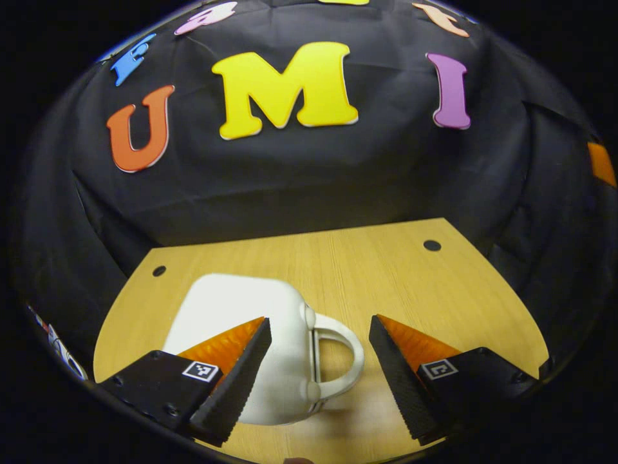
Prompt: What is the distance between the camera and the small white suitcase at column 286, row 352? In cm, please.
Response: That's 17.1cm.

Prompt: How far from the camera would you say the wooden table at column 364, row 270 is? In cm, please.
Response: Around 45.5cm.

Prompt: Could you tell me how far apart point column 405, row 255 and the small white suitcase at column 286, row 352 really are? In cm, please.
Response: Best guess: 42.0cm.

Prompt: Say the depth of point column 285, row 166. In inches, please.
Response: Roughly 18.2in.

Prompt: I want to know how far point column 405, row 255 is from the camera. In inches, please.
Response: 19.0in.

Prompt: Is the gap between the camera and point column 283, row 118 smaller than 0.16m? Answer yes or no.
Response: no

